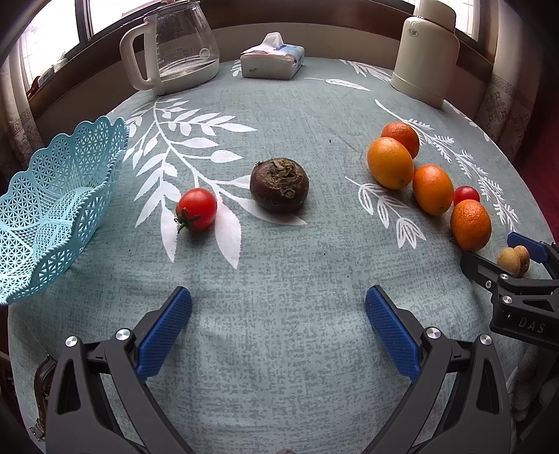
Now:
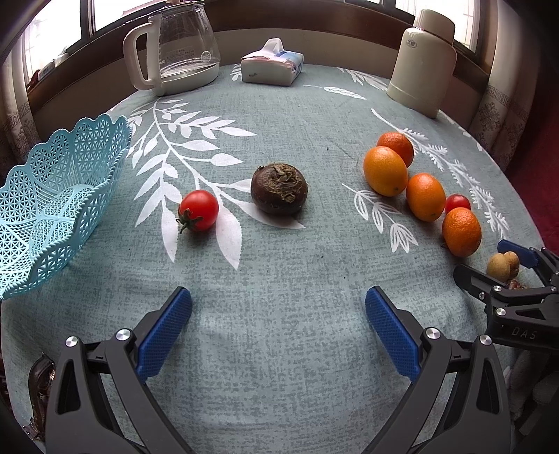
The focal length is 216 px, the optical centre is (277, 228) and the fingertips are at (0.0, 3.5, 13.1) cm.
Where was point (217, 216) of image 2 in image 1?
[215, 214]
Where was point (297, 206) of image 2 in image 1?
[298, 202]
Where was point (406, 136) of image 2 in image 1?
[411, 126]
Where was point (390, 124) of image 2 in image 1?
[394, 115]
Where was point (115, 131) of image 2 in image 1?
[114, 132]
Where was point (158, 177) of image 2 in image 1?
[158, 177]
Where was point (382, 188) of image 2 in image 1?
[387, 180]
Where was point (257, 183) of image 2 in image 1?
[256, 179]
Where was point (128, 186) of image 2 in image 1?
[128, 187]
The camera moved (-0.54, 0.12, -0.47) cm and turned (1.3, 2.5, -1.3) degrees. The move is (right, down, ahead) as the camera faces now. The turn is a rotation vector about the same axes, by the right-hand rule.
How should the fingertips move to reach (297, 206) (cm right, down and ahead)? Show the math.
Match in image 1: (298, 202)
Lens distortion: small
Corrected for the turn = (298, 202) rotated by (-1.3, -2.5, 1.3) degrees = (289, 207)
Parallax in x = 289 - 297 = -8 px, too small to triangulate
Depth ≈ 14.0 cm
Right of the camera = (x - centre x) · depth / focal length = (297 - 277) · 14.0 / 216 = 1.3 cm
Down from the camera = (y - centre y) · depth / focal length = (206 - 228) · 14.0 / 216 = -1.4 cm
Offset = (right, down, depth) - fingertips = (1.3, -1.4, 14.0) - (0.0, 3.5, 13.1) = (1.3, -4.9, 0.9) cm
If I closed now, would that point be between the fingertips? no
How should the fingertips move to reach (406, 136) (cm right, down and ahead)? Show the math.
Match in image 1: (411, 126)
Lens distortion: too large to triangulate
Depth ≈ 23.0 cm
Right of the camera ≈ 17.3 cm
Down from the camera ≈ -12.3 cm
Offset = (right, down, depth) - fingertips = (17.3, -12.3, 23.0) - (0.0, 3.5, 13.1) = (17.3, -15.8, 9.9) cm
If I closed now, would that point be between the fingertips? no
